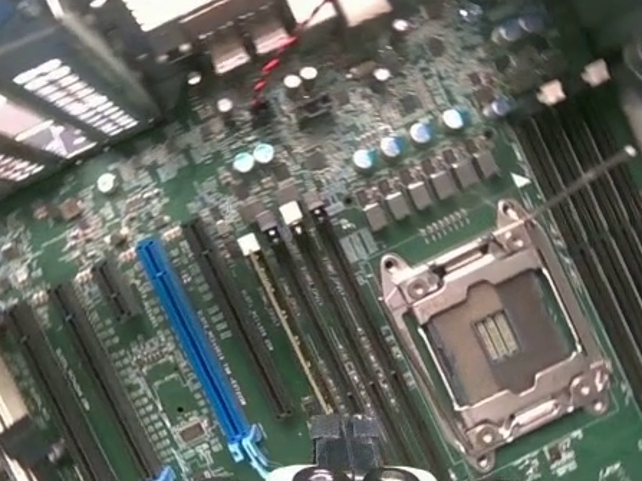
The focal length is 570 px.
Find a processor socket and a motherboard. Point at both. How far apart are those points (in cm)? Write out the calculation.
Processor socket: pixel (496, 330), depth ≈ 24.2 cm
Motherboard: pixel (323, 244), depth ≈ 23.8 cm
Difference in the image plane ≈ 8.3 cm
Depth difference = 24.2 − 23.8 = 0.4 cm
Distance = √(difference in the image plane² + depth difference²) = √(8.3² + 0.4²) = 8.3 cm
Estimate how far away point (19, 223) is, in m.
0.24
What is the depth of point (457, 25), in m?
0.24
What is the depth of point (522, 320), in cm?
24.1
